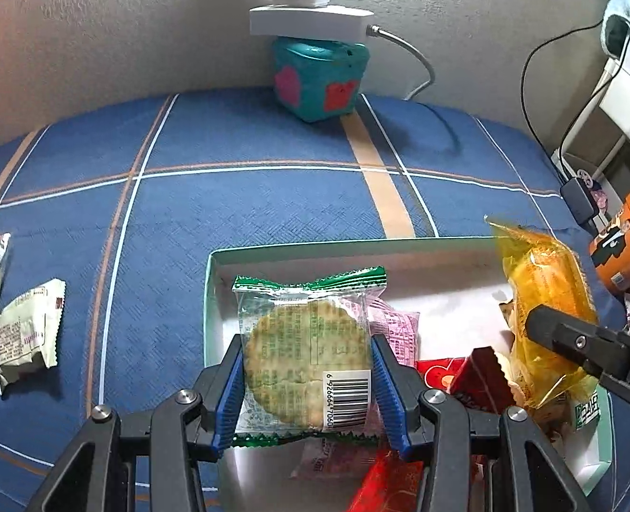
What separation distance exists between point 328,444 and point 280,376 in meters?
0.04

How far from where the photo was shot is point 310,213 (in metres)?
0.22

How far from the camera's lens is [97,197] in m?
0.20

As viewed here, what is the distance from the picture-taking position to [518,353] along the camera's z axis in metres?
0.12

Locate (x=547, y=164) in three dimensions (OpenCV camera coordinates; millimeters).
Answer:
(415, -167, 380)

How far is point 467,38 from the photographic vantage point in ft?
0.92

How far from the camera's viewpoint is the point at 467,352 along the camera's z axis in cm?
17.3

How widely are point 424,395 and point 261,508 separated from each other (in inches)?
4.43

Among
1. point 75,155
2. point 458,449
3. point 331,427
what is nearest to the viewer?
point 458,449

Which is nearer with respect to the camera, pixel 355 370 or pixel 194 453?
pixel 194 453

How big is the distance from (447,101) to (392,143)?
0.19 m

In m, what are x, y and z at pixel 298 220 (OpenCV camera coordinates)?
(-0.012, -0.025, 0.210)

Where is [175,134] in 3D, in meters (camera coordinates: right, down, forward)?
(-0.136, -0.120, 0.248)

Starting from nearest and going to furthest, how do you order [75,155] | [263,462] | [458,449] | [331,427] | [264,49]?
1. [458,449]
2. [331,427]
3. [263,462]
4. [75,155]
5. [264,49]

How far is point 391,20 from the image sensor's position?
263 mm

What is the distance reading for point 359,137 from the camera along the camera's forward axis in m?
0.28

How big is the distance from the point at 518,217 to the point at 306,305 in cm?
28.5

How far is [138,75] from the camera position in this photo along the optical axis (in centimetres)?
25.8

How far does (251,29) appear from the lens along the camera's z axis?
0.23 m

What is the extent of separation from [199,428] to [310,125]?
0.28m

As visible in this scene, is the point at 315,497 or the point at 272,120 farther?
the point at 272,120

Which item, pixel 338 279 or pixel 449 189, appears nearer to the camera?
pixel 338 279

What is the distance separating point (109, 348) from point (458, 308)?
234 millimetres
